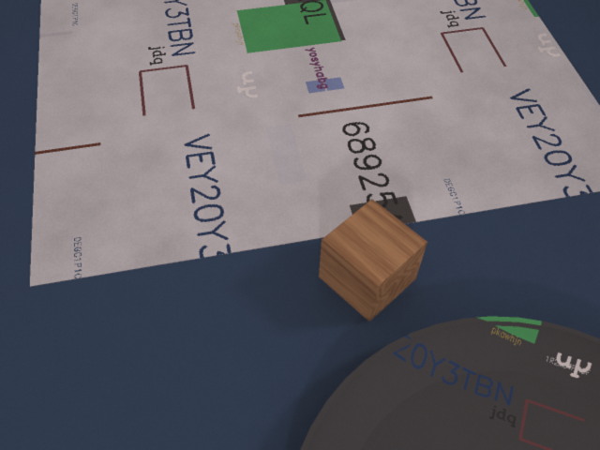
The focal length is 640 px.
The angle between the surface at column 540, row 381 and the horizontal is 2 deg.
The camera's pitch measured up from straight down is 36 deg.
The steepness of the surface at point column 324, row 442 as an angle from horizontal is 36 deg.
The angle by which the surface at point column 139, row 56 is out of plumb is 90 deg.
